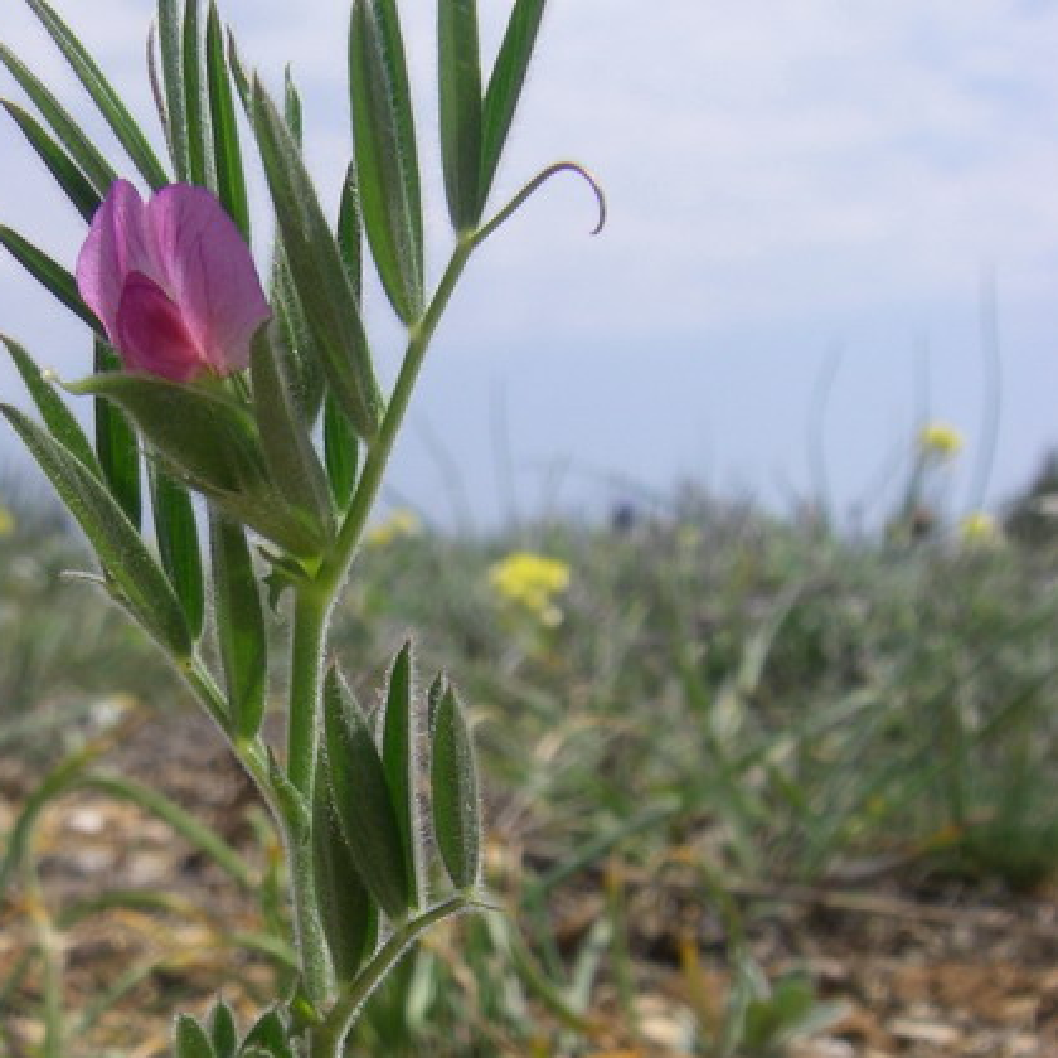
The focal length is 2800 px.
- How far away does point x=285, y=464 sit from the point where this was shot?
Options: 63.3 cm | 34.2 cm | 18.5 cm | 117.2 cm
- 18.5 cm
- What's the straight distance from the pink flower at x=172, y=283 over to the curled tendril at x=540, y=182?
Options: 2.6 cm | 0.6 cm | 1.3 cm
- 2.6 cm
- Work out how far the curled tendril is from the camera's viewpoint.
Options: 18.9 cm | 12.0 cm
- 18.9 cm
- Checking: how far is the leaf pair at x=462, y=56 from the flower petal at x=207, y=273?
Options: 4.7 cm | 1.2 cm | 2.3 cm
- 2.3 cm
- More than 10 cm between the camera and the pink flower at x=172, y=283?
Options: No | Yes
- Yes
- depth from camera for the flower petal at x=207, y=273
Options: 55.7 cm | 26.8 cm | 38.6 cm | 18.5 cm
- 18.5 cm
